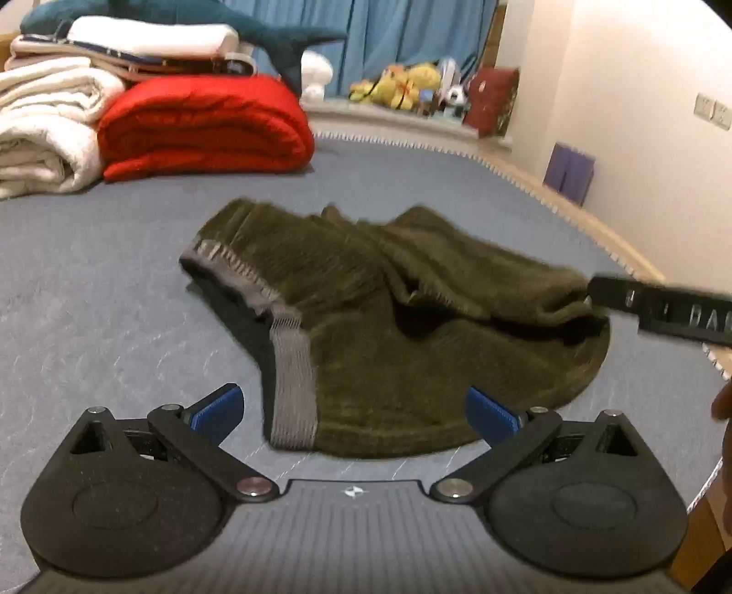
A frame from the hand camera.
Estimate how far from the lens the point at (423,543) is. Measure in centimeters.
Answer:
4.6
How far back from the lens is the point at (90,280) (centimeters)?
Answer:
40.2
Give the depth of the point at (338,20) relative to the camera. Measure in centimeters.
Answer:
142.1
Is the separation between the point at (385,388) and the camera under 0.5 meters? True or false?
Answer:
true
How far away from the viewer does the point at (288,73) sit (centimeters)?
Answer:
81.8
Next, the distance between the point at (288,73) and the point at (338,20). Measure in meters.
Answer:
1.118
